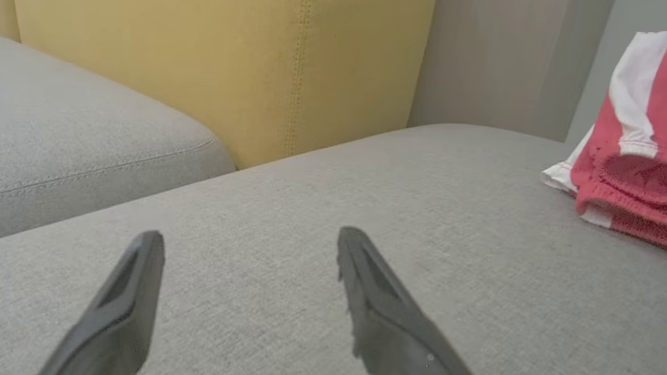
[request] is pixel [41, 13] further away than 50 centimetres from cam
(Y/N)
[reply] Y
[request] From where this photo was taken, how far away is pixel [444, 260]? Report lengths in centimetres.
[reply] about 26.1 centimetres
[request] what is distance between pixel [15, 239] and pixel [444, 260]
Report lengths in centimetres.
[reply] about 24.9 centimetres
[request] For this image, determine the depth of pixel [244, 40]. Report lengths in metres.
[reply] about 0.576 metres
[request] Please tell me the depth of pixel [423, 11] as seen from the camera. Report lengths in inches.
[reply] about 27.1 inches
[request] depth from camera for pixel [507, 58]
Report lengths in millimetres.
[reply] about 713 millimetres
